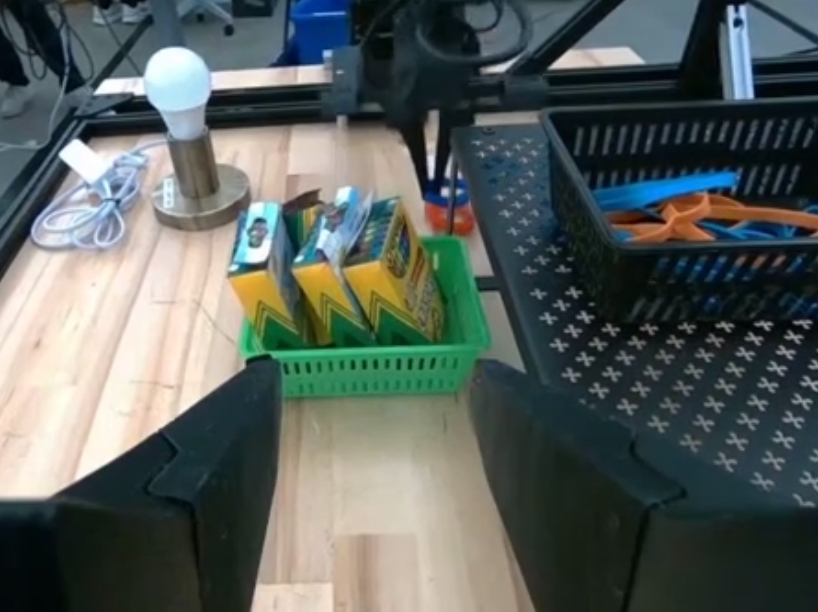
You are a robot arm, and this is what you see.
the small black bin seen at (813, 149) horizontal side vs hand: Right.
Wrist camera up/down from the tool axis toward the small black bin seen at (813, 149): Up.
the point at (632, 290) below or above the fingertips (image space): Above.
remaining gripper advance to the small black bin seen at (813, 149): 20.4 cm.
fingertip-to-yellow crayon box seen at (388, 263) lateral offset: 2.7 cm to the right.
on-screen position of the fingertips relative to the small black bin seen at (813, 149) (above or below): Below.
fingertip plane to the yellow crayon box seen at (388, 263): 25.0 cm.
